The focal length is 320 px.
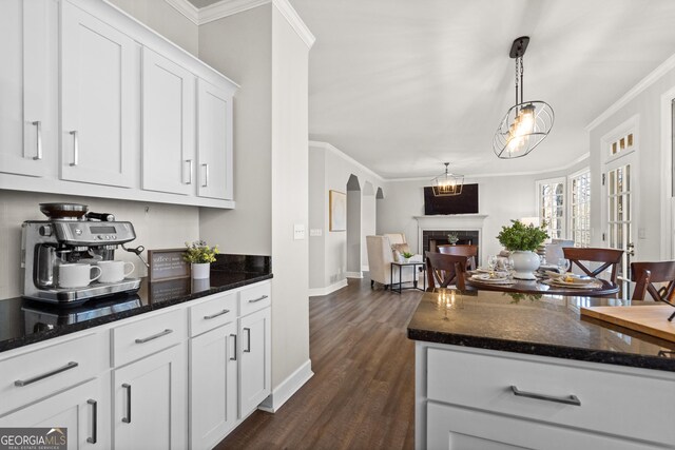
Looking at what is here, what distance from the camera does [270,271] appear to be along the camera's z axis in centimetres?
211

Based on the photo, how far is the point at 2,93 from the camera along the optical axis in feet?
3.78

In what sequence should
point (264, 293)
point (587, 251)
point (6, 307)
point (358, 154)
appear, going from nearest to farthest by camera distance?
point (6, 307), point (264, 293), point (587, 251), point (358, 154)

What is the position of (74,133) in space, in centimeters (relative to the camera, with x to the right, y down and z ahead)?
(-110, -38, 134)

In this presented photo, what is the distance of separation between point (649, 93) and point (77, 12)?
4655 mm

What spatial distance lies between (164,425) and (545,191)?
30.0 ft

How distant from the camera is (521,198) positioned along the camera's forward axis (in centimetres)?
834

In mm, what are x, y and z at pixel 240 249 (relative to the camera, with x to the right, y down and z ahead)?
(-657, 165, 2186)

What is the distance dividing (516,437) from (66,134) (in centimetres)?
186

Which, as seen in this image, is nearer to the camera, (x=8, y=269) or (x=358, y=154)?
(x=8, y=269)

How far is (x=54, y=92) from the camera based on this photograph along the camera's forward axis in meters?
1.29

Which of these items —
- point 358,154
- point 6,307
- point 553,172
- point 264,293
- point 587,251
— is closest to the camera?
point 6,307

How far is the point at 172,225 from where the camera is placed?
2.15 m

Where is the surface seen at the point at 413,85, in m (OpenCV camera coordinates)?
(0.79, -1.44, 3.33)

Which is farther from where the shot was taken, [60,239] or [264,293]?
[264,293]

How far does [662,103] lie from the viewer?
118 inches

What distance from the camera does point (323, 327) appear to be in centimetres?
380

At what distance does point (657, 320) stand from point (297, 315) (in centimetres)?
200

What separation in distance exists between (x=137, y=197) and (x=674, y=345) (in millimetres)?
2045

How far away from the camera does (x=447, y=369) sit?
2.74ft

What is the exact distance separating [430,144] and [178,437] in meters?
5.42

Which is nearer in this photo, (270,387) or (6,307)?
(6,307)

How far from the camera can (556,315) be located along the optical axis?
3.31ft
